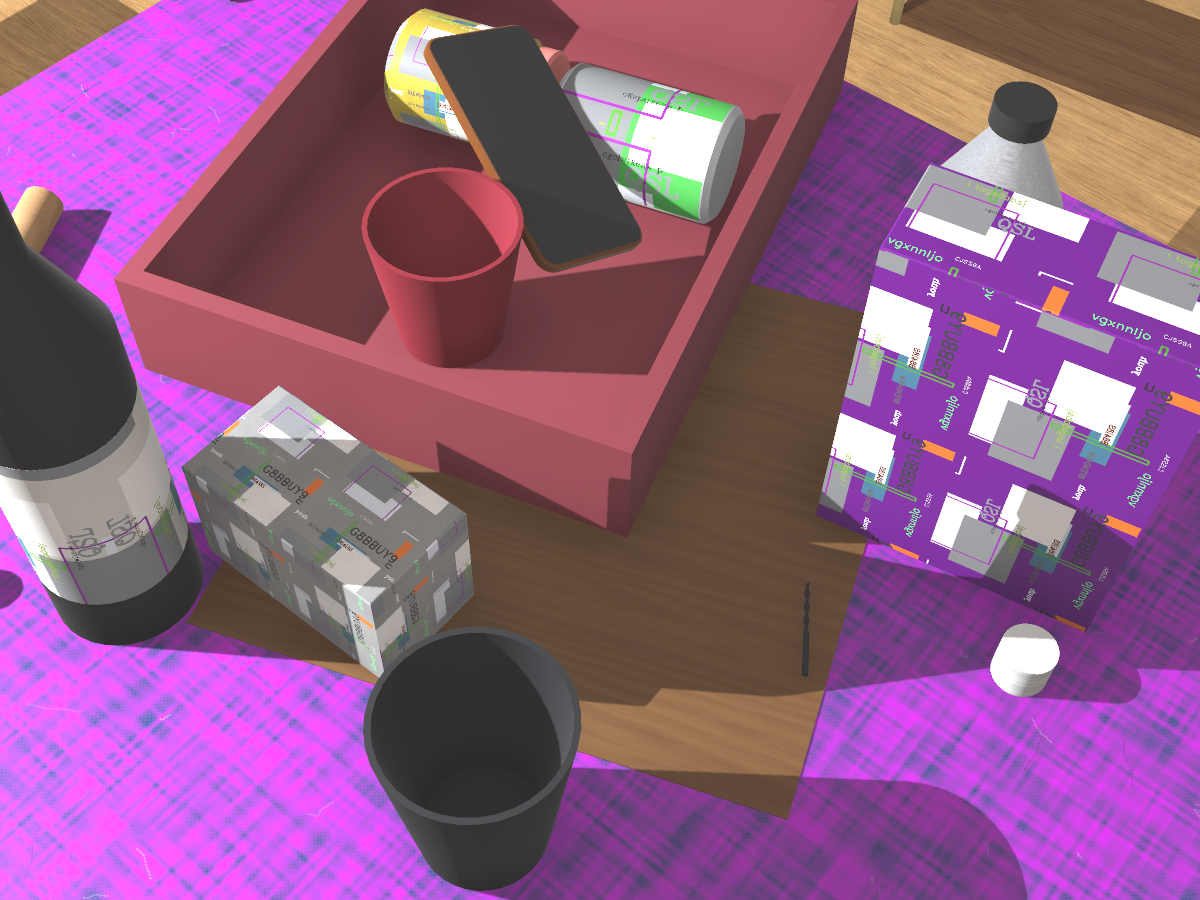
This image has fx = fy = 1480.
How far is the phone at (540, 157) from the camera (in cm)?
90.5
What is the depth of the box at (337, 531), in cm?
74.0
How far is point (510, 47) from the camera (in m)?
0.883
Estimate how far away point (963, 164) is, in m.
0.732
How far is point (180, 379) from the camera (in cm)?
84.8
